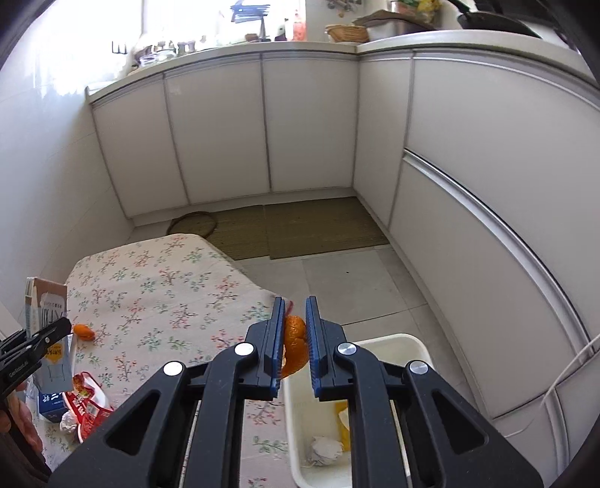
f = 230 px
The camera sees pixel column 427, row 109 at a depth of 452 mm.
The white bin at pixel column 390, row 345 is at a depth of 327 mm.
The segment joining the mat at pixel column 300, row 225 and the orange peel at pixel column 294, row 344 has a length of 913 mm.
